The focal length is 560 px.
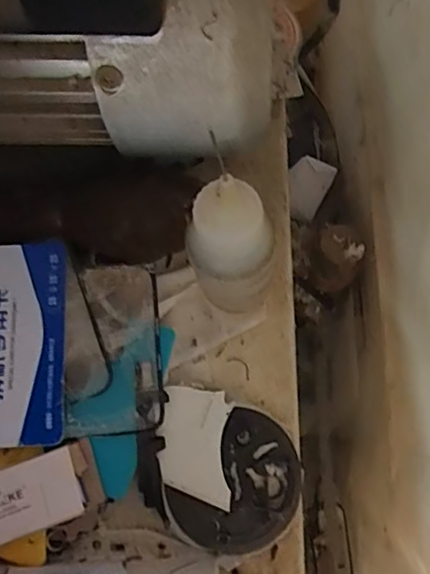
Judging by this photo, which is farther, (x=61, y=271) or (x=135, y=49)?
(x=61, y=271)

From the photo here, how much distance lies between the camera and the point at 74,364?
0.244 m

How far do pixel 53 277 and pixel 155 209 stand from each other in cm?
5.5

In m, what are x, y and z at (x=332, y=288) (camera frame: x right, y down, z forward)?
(0.077, 0.001, 0.365)

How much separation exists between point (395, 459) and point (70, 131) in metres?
0.233

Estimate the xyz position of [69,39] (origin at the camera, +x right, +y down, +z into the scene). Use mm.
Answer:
(-46, -79, 174)

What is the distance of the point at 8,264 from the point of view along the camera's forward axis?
0.251 meters

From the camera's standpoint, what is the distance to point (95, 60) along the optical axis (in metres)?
0.172

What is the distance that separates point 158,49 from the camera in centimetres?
16.7

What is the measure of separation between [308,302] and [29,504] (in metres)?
0.207

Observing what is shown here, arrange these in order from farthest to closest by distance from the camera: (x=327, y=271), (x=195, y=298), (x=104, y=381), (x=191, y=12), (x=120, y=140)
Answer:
(x=327, y=271), (x=195, y=298), (x=104, y=381), (x=120, y=140), (x=191, y=12)

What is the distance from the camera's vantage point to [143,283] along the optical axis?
0.253m

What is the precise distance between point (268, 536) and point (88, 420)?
9.0cm

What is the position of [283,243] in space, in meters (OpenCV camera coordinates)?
(0.034, -0.021, 0.273)

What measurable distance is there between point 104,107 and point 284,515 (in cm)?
18.1

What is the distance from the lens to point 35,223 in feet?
0.843

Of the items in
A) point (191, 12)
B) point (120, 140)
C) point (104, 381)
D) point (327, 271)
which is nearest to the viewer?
point (191, 12)

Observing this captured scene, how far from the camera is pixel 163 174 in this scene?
0.799ft

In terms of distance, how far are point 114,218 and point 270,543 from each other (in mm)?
155

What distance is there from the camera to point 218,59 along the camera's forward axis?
167mm

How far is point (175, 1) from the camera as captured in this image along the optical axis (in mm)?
158

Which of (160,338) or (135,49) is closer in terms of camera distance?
(135,49)

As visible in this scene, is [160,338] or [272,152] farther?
[272,152]
